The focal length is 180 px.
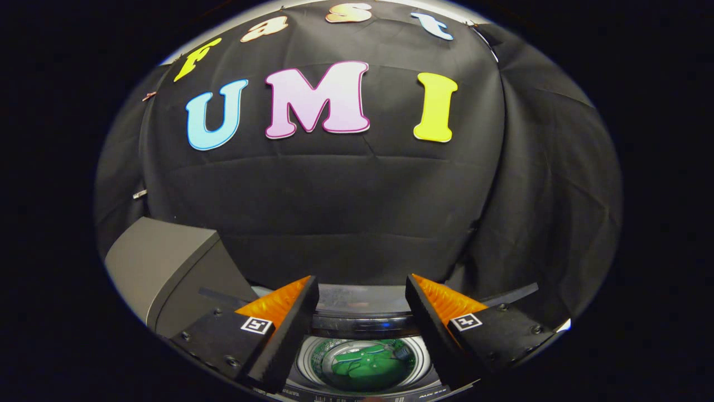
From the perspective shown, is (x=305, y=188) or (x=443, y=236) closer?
(x=305, y=188)

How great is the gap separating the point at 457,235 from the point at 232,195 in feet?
3.467

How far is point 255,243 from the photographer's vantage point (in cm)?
72.9

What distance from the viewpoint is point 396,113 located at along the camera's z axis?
1.757ft

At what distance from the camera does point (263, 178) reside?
604mm

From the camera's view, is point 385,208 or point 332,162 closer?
point 332,162

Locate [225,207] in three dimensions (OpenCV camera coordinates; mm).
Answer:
(-619, 16, 635)

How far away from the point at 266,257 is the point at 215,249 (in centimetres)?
65.9

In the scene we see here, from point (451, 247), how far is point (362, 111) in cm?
81.6

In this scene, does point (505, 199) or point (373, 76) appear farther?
point (505, 199)

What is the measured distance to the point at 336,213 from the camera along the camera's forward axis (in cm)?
69.1

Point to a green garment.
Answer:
(365, 365)

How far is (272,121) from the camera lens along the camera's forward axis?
51.2cm

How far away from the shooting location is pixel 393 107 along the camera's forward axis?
52.4cm

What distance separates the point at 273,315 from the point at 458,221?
839 mm

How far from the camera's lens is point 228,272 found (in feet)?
0.711

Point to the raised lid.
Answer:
(162, 268)

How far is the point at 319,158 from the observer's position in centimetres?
59.2

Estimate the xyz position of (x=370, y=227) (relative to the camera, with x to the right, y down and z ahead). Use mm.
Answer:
(33, 106, 731)
